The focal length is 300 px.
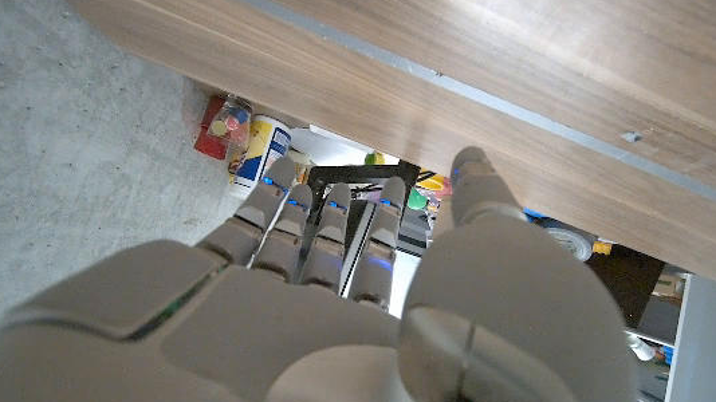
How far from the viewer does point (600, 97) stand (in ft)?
0.787

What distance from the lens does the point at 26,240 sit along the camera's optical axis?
18.15 inches

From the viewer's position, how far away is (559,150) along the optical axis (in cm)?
33.7

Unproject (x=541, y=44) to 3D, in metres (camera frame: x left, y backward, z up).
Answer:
(-0.133, -0.215, 0.104)

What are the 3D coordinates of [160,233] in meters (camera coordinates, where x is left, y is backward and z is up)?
(0.529, -0.826, -0.084)

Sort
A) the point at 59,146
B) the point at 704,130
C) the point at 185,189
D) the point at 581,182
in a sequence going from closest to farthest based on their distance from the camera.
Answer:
the point at 704,130
the point at 581,182
the point at 59,146
the point at 185,189

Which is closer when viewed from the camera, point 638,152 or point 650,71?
point 650,71

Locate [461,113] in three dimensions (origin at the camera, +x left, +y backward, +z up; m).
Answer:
(-0.118, -0.334, 0.091)

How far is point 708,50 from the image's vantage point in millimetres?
176

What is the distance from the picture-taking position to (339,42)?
0.963 feet

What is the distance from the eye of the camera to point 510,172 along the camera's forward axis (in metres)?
0.434

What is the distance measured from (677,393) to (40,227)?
7.289 ft

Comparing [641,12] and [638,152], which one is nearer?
[641,12]

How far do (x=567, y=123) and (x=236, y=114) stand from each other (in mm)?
689

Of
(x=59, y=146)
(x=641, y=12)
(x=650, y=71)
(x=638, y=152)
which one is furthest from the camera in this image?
(x=59, y=146)

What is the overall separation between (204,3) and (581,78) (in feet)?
1.146

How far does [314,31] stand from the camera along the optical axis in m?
0.292

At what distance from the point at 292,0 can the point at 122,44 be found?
0.376 metres

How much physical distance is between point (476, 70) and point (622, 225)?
0.436 metres

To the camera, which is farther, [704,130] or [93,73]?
[93,73]

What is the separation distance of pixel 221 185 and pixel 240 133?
0.463 metres

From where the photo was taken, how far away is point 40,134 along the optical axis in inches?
17.36

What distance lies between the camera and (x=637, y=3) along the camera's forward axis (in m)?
0.168
